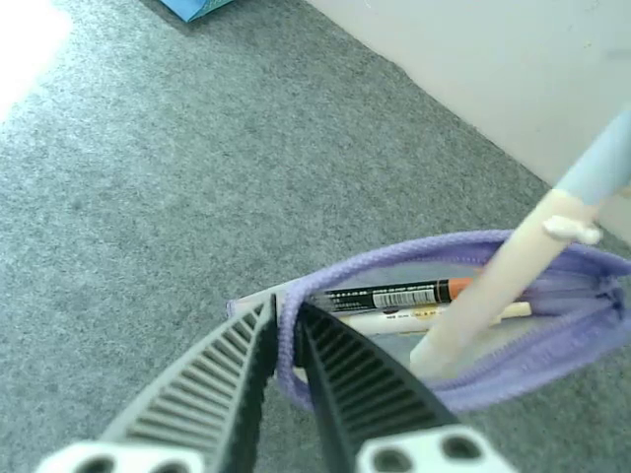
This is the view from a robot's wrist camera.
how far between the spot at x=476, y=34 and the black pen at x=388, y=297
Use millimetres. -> 368
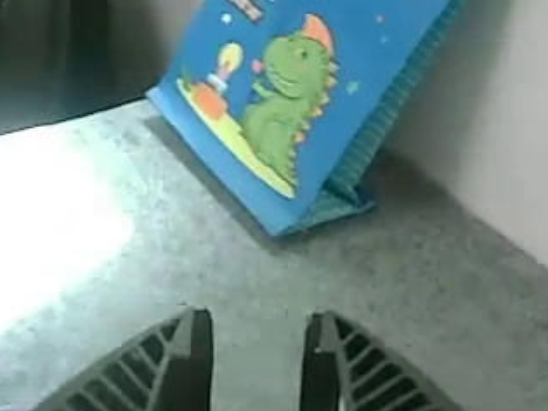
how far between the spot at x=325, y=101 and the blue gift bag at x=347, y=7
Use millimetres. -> 62
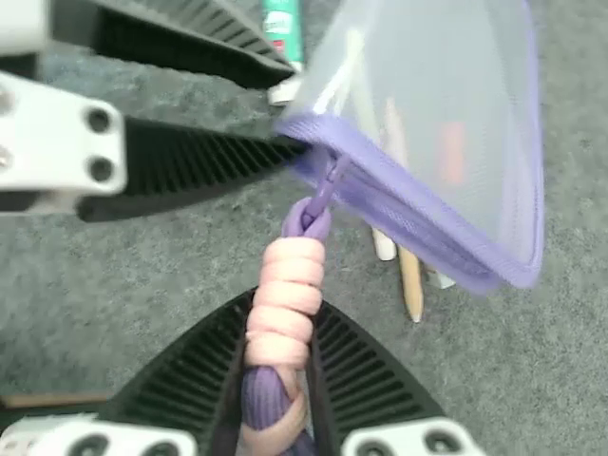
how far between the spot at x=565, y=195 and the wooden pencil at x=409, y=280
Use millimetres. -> 136
